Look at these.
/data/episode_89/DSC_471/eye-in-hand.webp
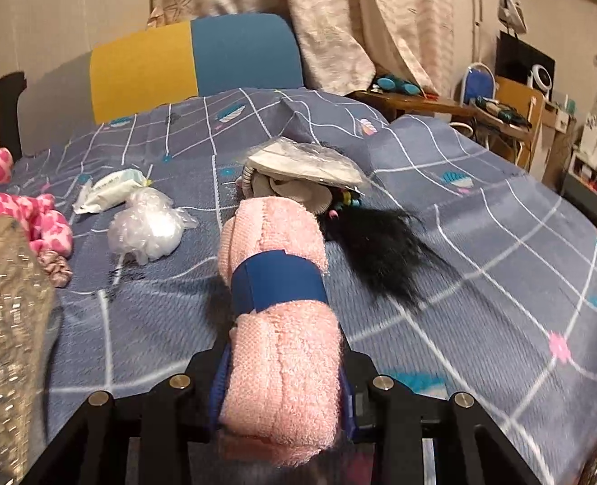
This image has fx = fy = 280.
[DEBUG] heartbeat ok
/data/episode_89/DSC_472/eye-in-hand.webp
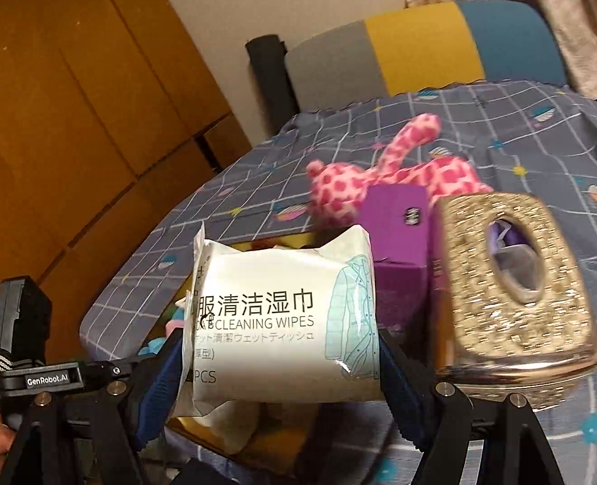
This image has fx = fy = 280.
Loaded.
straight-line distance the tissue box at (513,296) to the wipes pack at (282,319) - 13 cm
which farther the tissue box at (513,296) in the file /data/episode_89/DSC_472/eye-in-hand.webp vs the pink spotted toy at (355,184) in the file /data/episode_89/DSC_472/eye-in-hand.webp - the pink spotted toy
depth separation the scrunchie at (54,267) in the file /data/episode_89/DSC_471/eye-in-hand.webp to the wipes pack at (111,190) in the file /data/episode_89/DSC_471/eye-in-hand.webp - 11 cm
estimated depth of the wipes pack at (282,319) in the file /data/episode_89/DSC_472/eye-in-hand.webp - 10 cm
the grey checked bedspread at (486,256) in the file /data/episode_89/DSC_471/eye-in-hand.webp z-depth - 23 cm
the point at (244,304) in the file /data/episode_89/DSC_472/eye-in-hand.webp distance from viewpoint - 10 cm
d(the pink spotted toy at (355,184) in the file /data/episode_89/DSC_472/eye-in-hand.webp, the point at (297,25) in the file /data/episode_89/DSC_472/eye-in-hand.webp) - 116 cm
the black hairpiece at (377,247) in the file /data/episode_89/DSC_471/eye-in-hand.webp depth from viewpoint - 21 cm
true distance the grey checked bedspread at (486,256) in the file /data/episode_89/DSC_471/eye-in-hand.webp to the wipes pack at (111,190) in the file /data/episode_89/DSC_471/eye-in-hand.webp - 43 cm
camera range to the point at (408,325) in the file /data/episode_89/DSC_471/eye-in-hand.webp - 17 cm
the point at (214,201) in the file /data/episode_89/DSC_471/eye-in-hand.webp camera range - 31 cm
